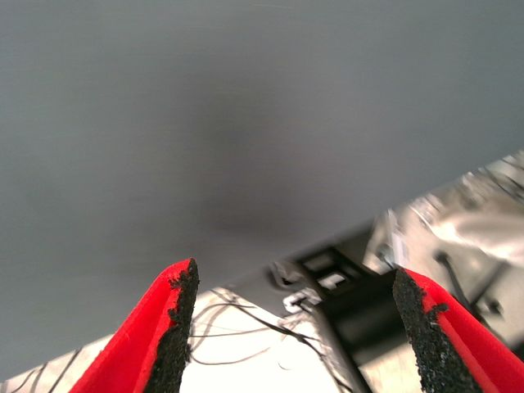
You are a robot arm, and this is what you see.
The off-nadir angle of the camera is 24°.
